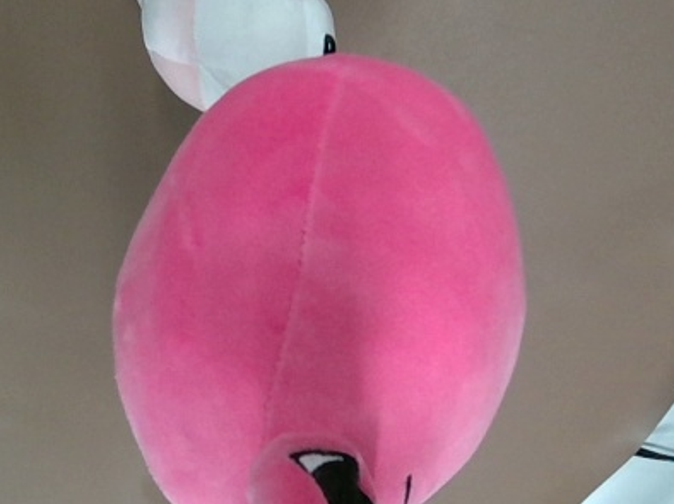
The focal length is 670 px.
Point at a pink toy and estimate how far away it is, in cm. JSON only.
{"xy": [320, 284], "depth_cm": 16.5}
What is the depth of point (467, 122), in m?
0.20
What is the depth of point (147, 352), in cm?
17.1
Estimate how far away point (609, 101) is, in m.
0.53
